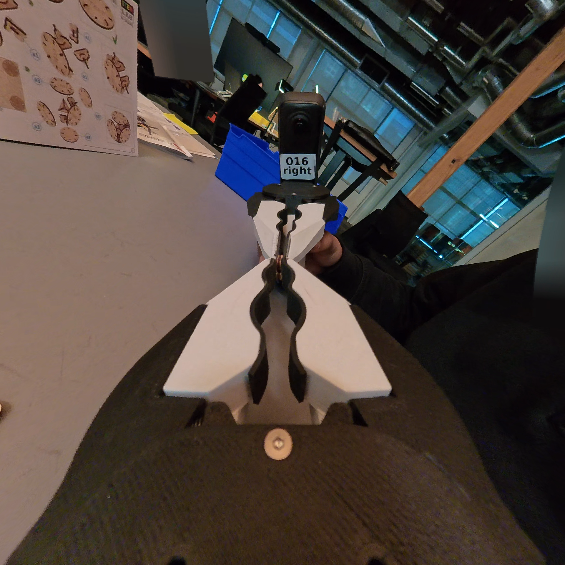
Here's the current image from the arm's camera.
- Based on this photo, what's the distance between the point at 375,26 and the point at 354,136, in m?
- My estimate is 4.17 m.
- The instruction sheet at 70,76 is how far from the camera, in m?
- Approximately 0.25 m.
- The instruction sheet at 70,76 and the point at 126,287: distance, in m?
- Around 0.25 m.
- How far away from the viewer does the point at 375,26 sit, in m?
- That's 3.87 m.
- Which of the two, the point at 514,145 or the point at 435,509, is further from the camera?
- The point at 514,145 is more distant.
